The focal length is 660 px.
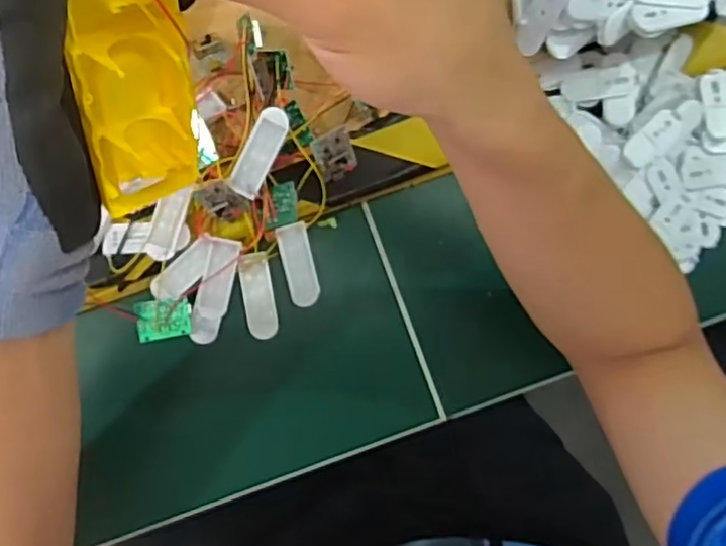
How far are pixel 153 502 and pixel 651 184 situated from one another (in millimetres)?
398

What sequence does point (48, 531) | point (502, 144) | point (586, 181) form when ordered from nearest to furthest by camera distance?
point (502, 144) < point (586, 181) < point (48, 531)

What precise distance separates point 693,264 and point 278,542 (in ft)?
1.277

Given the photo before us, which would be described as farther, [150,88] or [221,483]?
[221,483]

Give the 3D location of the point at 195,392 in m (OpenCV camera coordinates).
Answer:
(-0.116, 0.082, 0.445)

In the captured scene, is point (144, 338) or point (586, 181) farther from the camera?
point (144, 338)

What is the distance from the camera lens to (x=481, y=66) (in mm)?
214

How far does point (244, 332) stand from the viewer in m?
0.448

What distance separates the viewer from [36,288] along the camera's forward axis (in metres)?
0.235

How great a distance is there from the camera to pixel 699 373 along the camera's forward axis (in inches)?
14.94

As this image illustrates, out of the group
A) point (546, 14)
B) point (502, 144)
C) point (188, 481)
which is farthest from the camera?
point (188, 481)

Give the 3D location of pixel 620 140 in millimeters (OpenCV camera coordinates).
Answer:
(172, -90, 462)

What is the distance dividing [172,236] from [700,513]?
319 mm

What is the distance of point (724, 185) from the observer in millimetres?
483

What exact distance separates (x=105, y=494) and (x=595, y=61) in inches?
17.17

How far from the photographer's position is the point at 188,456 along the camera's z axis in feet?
1.446

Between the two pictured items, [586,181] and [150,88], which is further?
[586,181]

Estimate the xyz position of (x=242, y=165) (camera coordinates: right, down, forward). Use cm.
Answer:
(-7.7, -6.8, 41.2)

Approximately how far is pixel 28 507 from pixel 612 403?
0.318 metres

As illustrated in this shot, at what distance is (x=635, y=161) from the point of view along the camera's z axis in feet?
1.517

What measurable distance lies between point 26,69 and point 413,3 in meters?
0.114

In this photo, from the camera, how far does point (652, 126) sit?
463 mm

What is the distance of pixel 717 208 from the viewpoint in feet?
1.581
